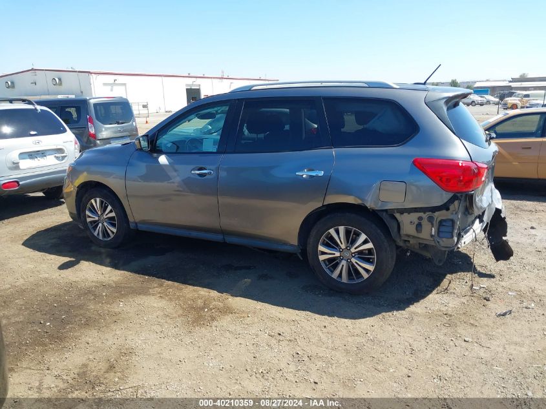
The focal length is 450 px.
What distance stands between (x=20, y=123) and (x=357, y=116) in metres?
5.81

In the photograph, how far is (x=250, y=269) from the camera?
4.89 m

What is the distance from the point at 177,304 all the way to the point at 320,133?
6.83ft

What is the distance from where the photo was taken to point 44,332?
369 cm

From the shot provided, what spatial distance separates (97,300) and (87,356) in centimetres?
95

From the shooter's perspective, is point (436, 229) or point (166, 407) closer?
point (166, 407)

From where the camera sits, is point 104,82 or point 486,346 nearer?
point 486,346

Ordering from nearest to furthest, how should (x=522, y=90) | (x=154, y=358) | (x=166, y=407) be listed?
(x=166, y=407)
(x=154, y=358)
(x=522, y=90)

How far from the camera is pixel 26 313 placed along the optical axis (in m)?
4.01

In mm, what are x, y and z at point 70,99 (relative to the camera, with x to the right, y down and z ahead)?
(-5051, -2622, 11125)

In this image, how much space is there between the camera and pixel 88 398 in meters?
2.88

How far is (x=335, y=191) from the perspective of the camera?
13.1 ft

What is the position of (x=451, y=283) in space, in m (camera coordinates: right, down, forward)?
(1.78, 0.79, 4.46)

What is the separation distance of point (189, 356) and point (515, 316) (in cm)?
275

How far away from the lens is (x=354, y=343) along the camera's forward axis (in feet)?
11.4

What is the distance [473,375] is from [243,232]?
2452mm

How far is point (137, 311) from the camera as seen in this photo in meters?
4.00

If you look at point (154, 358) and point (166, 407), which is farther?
point (154, 358)

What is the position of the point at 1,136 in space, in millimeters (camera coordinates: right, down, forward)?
(-4185, -1056, 6891)

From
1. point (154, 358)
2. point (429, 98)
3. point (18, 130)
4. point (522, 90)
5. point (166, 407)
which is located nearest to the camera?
point (166, 407)

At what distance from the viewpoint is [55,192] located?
8.51m

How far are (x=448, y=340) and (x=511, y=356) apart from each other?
438mm

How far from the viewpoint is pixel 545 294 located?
4203 millimetres
